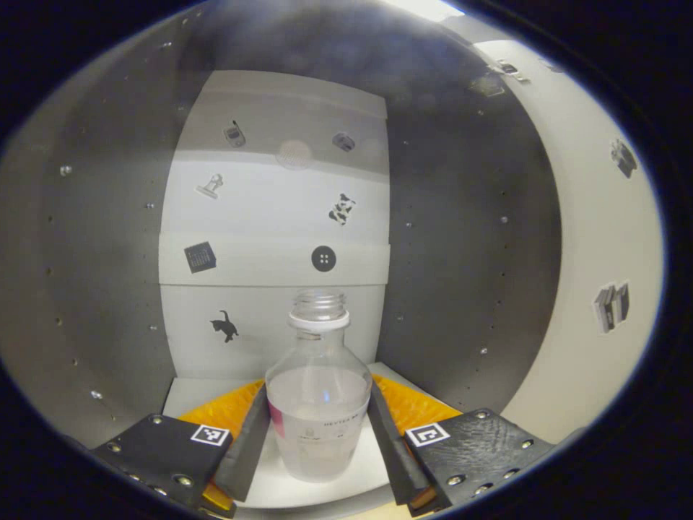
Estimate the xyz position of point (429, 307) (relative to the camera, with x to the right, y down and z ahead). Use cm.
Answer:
(12.1, 7.5, 30.9)

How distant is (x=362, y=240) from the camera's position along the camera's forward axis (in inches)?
14.91

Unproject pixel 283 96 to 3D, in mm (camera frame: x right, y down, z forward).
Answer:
(-100, -336, 303)

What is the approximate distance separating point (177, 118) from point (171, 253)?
232 millimetres

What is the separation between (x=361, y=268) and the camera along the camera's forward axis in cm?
38.0

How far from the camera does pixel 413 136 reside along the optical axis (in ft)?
1.092

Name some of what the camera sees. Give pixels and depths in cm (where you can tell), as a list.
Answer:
- open grey cabinet [96,274]
- white back panel [276,217]: 31.6 cm
- white cabinet floor [320,487]
- pale cabinet door [601,238]
- clear plastic bottle [318,404]

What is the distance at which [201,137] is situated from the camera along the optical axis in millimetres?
253

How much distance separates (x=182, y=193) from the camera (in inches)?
9.88

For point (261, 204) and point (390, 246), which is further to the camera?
point (390, 246)

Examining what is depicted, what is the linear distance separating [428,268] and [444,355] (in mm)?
141

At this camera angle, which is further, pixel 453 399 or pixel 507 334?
pixel 453 399

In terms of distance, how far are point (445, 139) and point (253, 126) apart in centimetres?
29.6

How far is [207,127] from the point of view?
0.255 metres

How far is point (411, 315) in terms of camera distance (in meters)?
0.341

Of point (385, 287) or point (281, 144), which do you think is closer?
point (281, 144)

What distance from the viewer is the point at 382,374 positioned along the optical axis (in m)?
0.355

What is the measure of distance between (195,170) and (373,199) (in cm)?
29.3
